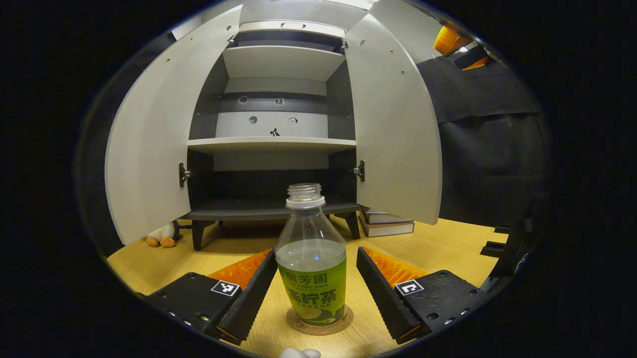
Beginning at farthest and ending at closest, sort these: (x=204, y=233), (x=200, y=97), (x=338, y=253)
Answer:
(x=204, y=233), (x=200, y=97), (x=338, y=253)

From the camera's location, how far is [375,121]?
1.114 feet

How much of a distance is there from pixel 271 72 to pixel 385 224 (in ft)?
2.73

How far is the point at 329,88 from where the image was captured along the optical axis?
1.976ft

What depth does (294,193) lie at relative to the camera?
0.12 metres

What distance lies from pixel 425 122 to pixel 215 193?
0.66 metres

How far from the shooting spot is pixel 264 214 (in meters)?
0.36

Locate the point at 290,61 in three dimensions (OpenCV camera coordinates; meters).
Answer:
(-0.106, -0.543, 0.456)

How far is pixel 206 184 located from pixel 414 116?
60.1 cm

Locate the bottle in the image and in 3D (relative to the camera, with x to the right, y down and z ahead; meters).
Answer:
[311,258], at (-0.005, 0.069, 0.110)

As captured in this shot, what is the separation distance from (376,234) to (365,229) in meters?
0.06

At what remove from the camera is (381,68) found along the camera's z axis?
0.28 m

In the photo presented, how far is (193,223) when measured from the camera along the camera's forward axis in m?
0.30

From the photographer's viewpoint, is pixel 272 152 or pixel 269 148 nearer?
pixel 269 148

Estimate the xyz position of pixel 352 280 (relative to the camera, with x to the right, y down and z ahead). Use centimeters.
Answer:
(7.3, 23.9, 27.1)

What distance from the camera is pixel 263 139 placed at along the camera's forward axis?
0.34m

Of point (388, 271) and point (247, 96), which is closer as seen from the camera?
point (388, 271)

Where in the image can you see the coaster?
[318,329]

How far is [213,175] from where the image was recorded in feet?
1.64
